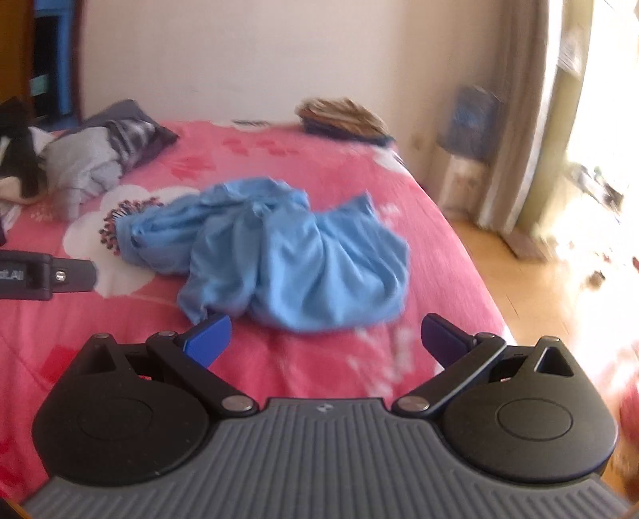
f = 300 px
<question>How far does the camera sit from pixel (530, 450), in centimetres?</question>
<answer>3.7 cm from the camera.</answer>
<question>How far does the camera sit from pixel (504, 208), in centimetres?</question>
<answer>136.7 cm from the camera.</answer>
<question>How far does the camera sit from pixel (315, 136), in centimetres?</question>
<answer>72.0 cm from the camera.</answer>
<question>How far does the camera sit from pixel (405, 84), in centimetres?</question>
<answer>140.8 cm from the camera.</answer>
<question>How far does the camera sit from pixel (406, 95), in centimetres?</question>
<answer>144.1 cm from the camera.</answer>
